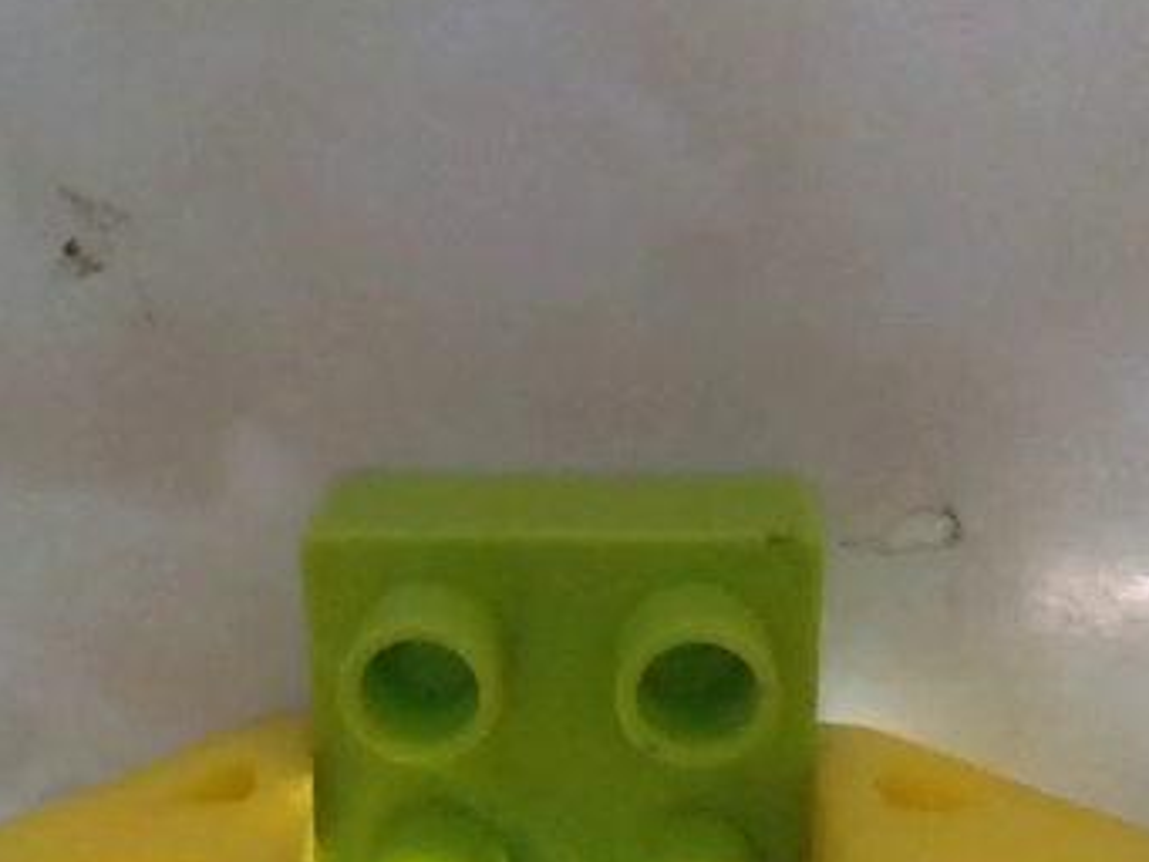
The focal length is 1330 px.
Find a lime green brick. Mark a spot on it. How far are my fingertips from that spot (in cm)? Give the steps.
Where the fingertips would meet: at (572, 794), depth ≈ 9.4 cm
Lime green brick: at (564, 668), depth ≈ 7.9 cm
Forward = object depth - fingertip depth = 7.9 - 9.4 = -1.5 cm
Right of the fingertips ≈ -0.1 cm
Down from the fingertips ≈ -1.3 cm
Straight-line distance = sqrt(forward^2 + right^2 + down^2) = sqrt((-1.5)^2 + (-0.1)^2 + (-1.3)^2) = 2.0 cm
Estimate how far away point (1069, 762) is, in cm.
9.2
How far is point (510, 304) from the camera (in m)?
0.085
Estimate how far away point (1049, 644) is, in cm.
9.0
